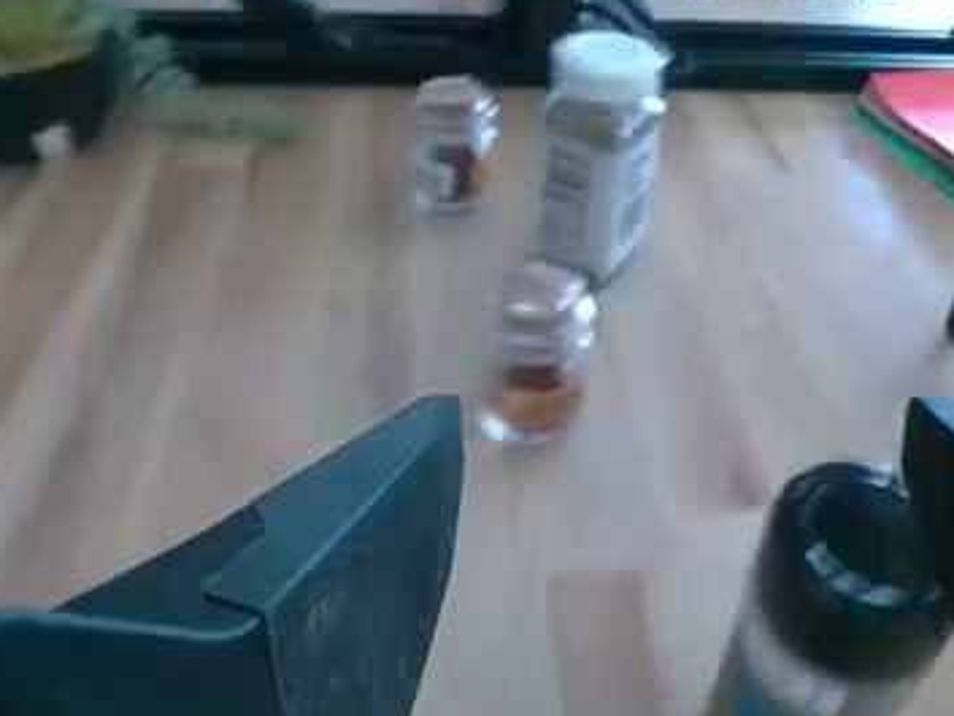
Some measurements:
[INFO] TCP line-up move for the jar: right by 3.4 cm, down by 6.4 cm
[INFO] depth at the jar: 17.2 cm
